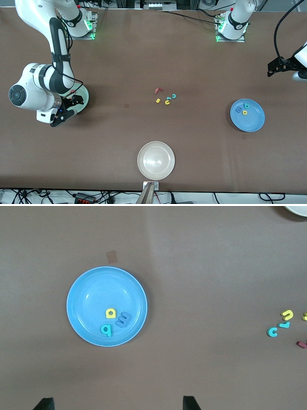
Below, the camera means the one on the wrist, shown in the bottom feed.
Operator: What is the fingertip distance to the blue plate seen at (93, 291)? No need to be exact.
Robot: approx. 41 centimeters
